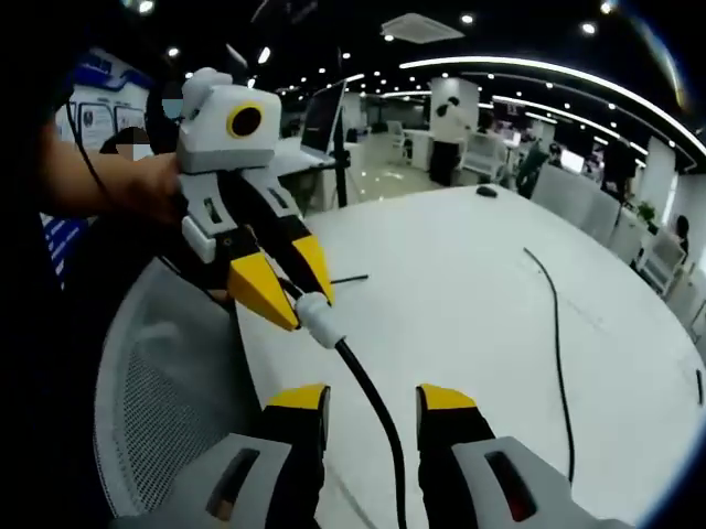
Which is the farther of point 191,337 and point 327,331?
point 191,337

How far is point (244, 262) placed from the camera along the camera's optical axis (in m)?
0.114

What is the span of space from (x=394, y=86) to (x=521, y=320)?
6708 millimetres

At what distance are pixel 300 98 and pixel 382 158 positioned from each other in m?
2.690

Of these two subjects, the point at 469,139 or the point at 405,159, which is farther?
the point at 405,159

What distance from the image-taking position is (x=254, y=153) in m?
0.144

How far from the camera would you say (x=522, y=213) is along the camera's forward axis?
2.418ft

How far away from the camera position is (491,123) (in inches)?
88.46

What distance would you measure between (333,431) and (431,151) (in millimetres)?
4203

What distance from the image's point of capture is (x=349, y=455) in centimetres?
19.3

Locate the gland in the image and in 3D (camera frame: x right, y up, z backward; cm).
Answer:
(311,317), at (-2.6, -2.2, -11.3)

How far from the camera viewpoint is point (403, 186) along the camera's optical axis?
3358 mm

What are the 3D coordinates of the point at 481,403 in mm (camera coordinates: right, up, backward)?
(148, -162, -233)

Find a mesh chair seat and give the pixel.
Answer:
[166, 398]

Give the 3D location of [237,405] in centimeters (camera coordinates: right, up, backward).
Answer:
(-16.2, -16.9, -23.6)

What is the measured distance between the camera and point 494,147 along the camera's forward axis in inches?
88.10

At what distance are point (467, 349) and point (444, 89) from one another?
6.530 metres

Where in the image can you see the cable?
[360, 375]

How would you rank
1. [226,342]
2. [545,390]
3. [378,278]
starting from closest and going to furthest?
[545,390] → [226,342] → [378,278]

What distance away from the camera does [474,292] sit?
0.395m
